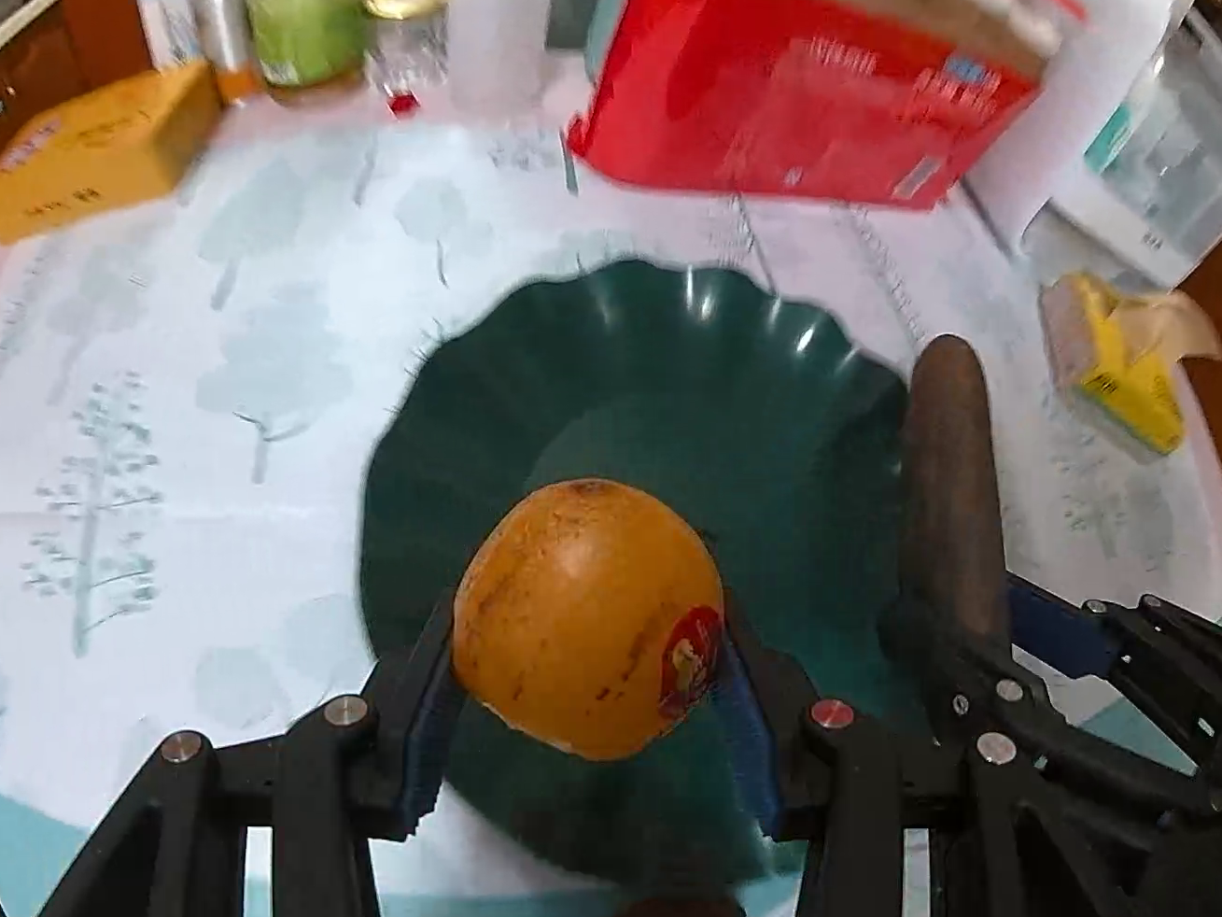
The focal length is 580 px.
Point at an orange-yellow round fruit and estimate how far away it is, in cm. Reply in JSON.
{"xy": [591, 602], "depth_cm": 7.7}
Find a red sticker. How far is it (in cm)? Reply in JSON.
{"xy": [689, 657], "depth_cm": 8.4}
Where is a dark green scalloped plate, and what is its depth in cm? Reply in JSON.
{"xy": [695, 387], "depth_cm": 23.5}
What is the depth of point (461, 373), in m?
0.204
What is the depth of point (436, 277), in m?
0.248
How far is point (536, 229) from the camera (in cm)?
26.9
